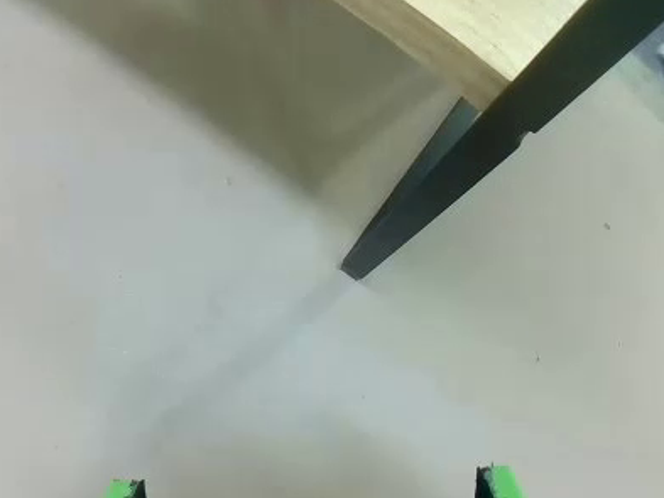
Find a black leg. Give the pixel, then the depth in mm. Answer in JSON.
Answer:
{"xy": [490, 147], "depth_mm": 134}

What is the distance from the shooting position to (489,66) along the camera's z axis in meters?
0.116

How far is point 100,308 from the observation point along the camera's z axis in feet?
0.800

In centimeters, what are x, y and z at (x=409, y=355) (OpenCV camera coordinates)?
(3.5, 4.7, 26.6)

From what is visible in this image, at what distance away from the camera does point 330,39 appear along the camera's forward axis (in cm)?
29.9

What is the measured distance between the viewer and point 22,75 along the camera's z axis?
262 millimetres

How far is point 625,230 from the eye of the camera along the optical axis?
0.308m

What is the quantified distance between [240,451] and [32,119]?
18.1cm

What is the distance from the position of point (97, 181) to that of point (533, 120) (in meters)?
0.201

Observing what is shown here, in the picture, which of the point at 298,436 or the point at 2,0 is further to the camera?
the point at 2,0

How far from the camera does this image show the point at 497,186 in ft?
0.972

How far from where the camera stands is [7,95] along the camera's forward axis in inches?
10.16

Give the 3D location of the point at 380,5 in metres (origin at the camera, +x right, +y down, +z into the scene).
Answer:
(0.011, -0.051, 0.121)

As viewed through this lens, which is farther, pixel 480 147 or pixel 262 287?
pixel 262 287

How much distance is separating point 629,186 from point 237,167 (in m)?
0.216

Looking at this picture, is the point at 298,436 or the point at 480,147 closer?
the point at 480,147

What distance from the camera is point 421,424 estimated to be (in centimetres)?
26.0

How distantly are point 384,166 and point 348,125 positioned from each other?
26 mm
